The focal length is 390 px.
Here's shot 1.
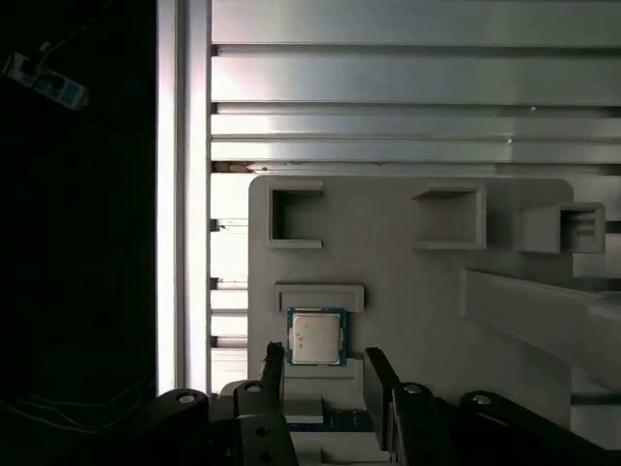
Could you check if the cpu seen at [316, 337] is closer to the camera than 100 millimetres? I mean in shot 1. No
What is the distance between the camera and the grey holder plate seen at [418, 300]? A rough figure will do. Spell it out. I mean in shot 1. Two hundred fifty-seven millimetres
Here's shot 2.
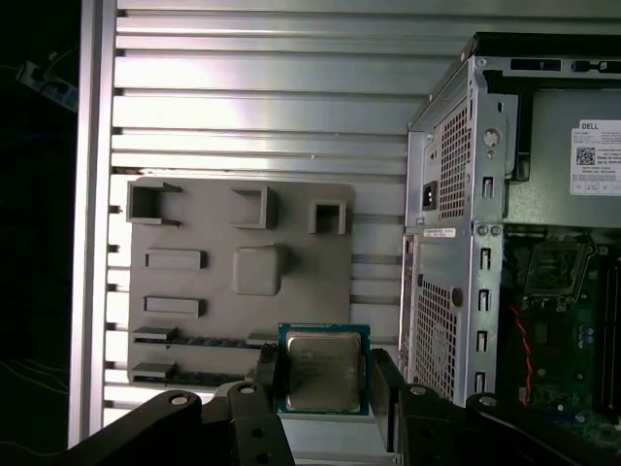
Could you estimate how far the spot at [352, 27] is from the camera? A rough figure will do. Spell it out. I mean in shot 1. Two hundred sixty-two millimetres
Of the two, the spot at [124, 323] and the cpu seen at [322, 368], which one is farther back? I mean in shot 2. The spot at [124, 323]
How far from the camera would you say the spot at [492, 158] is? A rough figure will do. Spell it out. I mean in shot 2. Two hundred three millimetres
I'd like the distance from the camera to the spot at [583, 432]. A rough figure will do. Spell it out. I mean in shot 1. Two hundred sixty-three millimetres
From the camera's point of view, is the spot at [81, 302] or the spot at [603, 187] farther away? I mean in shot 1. The spot at [81, 302]
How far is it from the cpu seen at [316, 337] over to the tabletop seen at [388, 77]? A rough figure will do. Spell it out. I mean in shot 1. One hundred eighty-one millimetres
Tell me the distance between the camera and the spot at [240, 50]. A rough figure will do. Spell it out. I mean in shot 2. Three hundred eighty-three millimetres
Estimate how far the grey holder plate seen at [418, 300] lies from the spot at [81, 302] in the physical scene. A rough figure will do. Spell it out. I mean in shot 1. One thousand one hundred thirty-one millimetres
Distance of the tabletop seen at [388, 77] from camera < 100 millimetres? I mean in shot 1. No
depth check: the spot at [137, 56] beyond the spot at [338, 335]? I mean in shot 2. Yes
